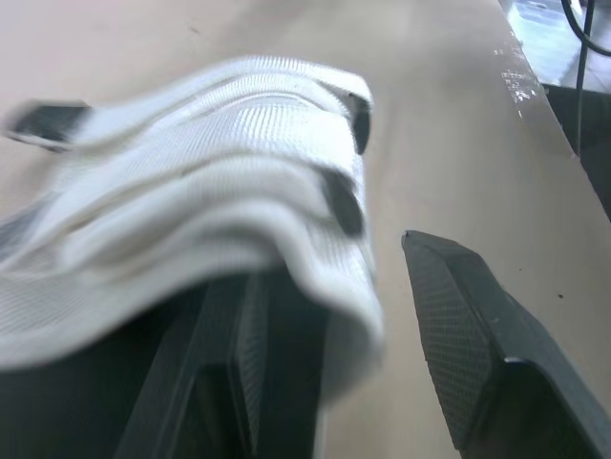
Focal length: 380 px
The surface at (319, 103) lies at roughly 8.3 cm from the camera.
The distance between the lens and the surface at (483, 142) is 21.8 cm.
The surface at (358, 262) sits 6.3 cm from the camera.
